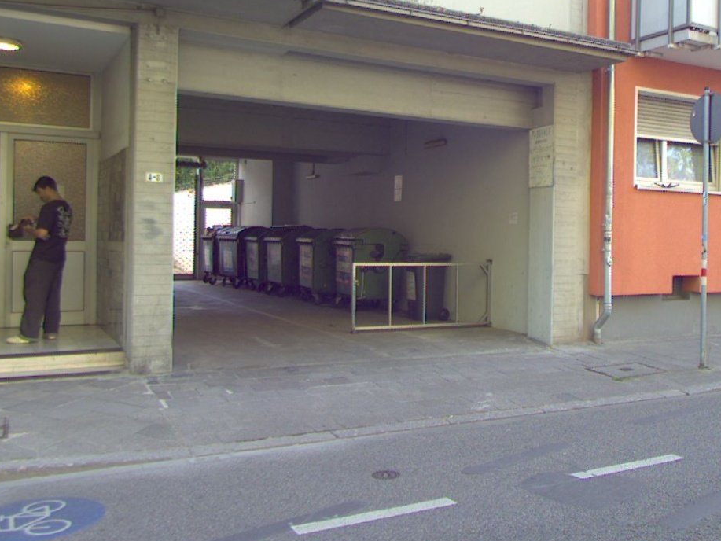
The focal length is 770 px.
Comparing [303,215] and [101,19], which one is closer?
[101,19]

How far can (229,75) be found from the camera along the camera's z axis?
8.76m

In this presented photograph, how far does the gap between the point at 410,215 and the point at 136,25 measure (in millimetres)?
7052

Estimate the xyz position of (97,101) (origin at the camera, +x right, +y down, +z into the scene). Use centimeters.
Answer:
(-327, -205, 1000)

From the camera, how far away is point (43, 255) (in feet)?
28.4

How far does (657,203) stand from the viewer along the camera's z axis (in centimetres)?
1066

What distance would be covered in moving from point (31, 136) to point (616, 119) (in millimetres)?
7495

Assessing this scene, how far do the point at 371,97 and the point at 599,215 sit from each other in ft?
11.3

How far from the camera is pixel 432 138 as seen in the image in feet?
42.9

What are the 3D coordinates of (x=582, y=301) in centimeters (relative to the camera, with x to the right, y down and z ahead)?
(302, 41, 1032)

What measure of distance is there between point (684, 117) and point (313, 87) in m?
4.50

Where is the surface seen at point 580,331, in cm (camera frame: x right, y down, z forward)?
(301, 80, 1032)

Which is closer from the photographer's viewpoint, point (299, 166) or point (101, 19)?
point (101, 19)

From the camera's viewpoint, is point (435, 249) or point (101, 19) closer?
point (101, 19)

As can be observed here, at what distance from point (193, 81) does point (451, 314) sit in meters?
5.87

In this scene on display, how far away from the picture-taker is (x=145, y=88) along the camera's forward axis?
7.88 meters

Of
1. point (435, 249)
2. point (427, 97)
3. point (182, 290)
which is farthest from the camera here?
point (182, 290)

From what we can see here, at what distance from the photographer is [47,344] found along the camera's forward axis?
28.7 feet

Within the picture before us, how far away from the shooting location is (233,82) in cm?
878

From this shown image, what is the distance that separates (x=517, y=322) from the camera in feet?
36.1

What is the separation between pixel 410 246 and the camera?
1297 centimetres

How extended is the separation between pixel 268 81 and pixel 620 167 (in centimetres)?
487

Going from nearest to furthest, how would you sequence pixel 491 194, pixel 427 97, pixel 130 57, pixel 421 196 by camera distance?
pixel 130 57 < pixel 427 97 < pixel 491 194 < pixel 421 196
